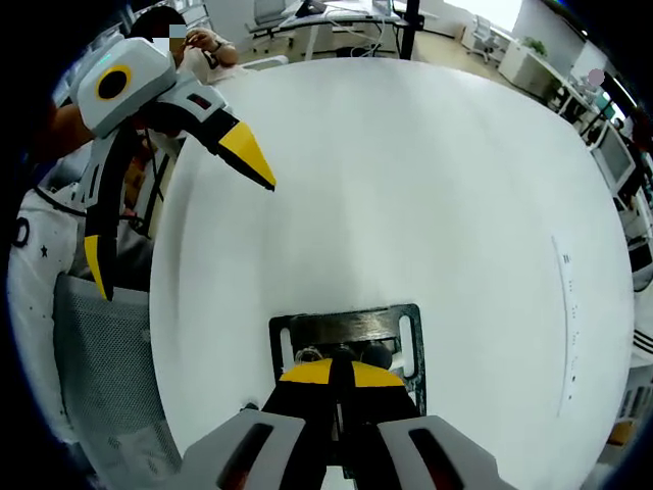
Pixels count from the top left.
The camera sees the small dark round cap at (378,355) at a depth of 0.122m.
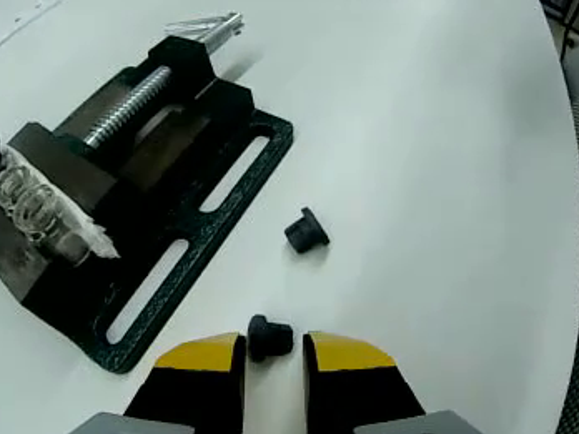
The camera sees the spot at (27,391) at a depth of 0.113m.
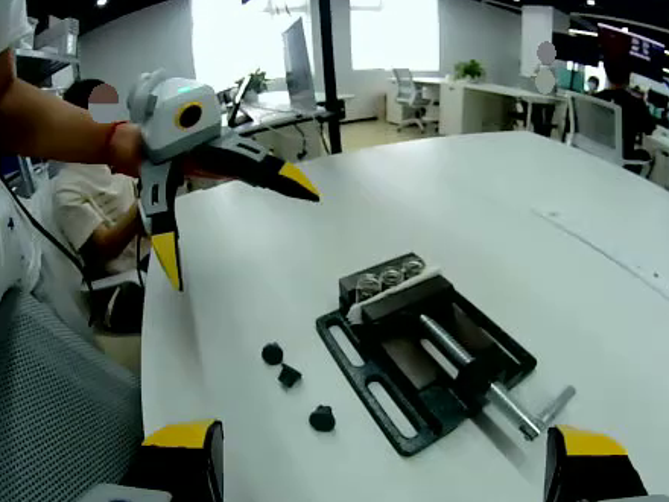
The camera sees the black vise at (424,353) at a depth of 0.224m.
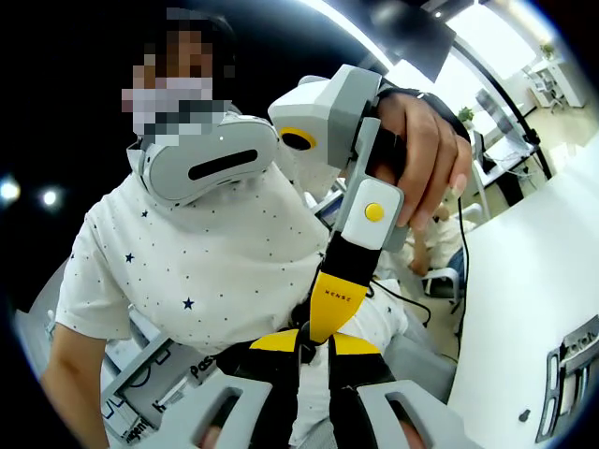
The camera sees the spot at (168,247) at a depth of 0.176m.
